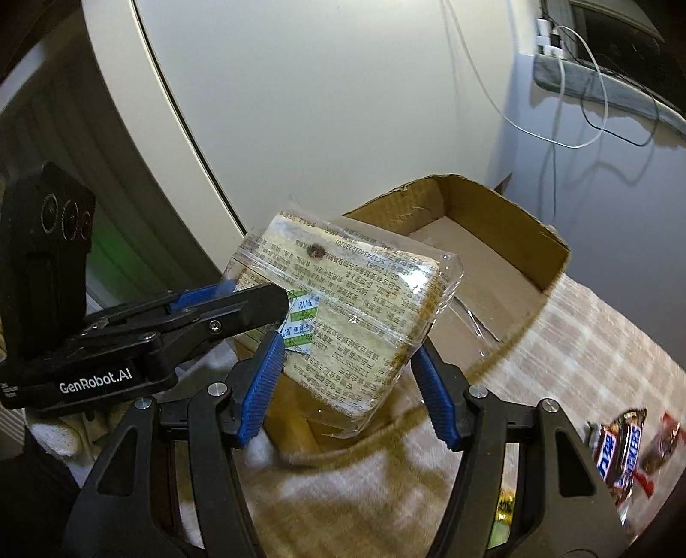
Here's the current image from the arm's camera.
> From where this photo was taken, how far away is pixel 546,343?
around 7 in
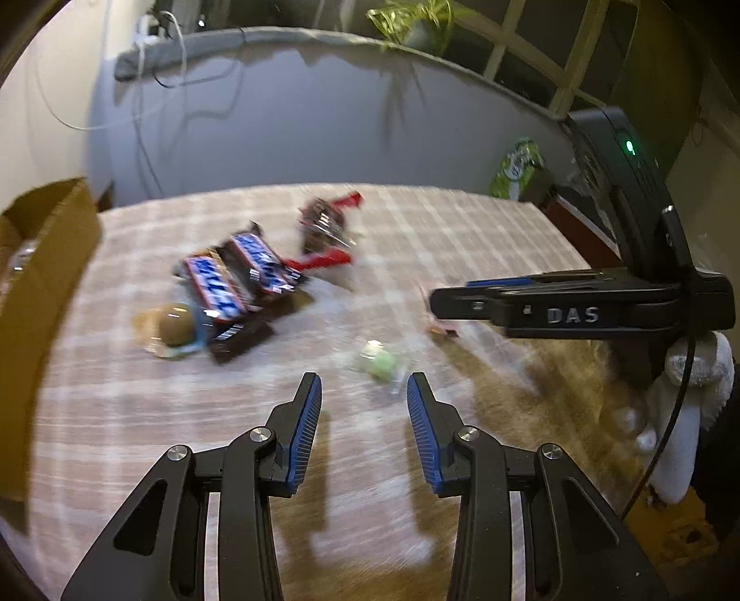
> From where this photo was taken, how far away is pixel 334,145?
around 24 in
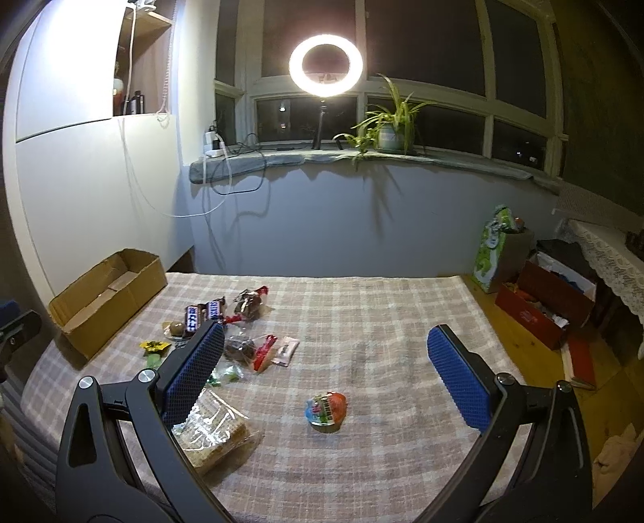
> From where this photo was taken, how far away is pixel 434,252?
around 33 in
